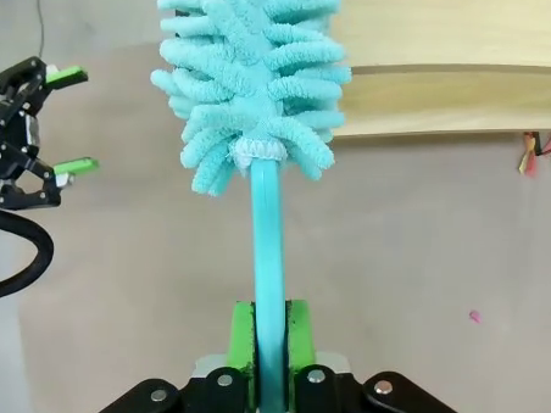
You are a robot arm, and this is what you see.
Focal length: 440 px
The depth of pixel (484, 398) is 54 cm.
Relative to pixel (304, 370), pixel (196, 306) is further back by 47 cm.
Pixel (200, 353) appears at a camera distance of 58 cm.
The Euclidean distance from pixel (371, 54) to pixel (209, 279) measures 42 cm.
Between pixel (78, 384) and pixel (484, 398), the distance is 60 cm.
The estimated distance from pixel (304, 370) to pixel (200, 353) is 51 cm.
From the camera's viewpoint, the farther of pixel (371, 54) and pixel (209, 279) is pixel (209, 279).
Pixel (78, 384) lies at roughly 59 cm from the camera.
